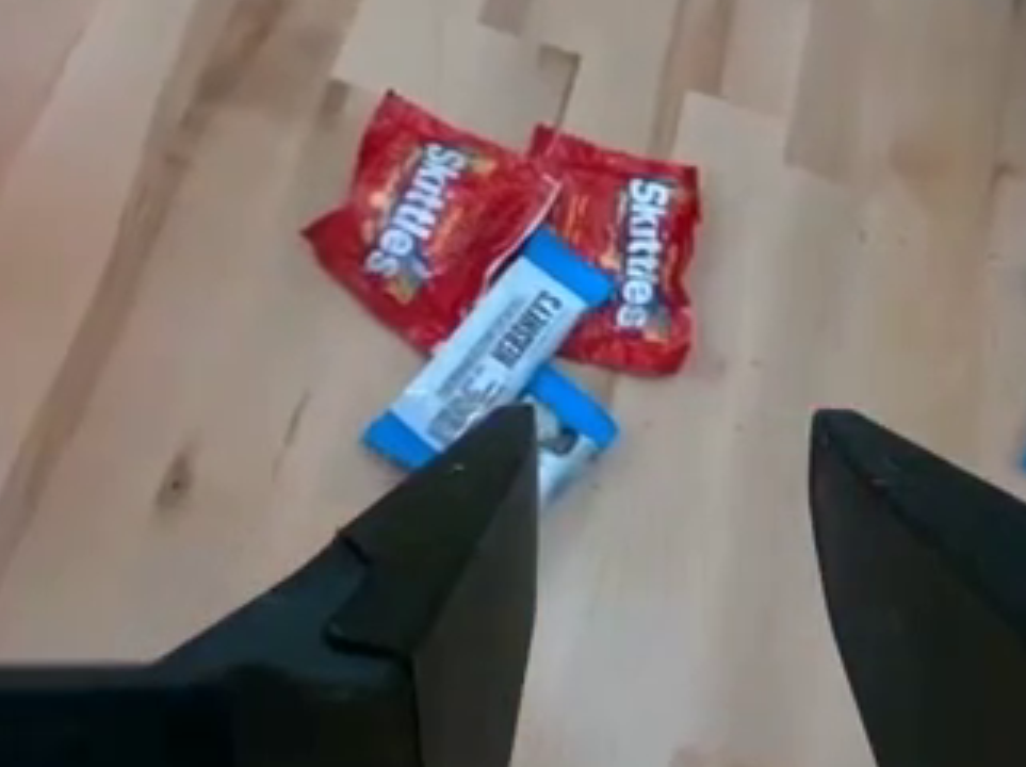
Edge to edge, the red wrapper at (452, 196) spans 5.6 centimeters.
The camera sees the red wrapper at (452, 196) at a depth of 35.7 centimeters.
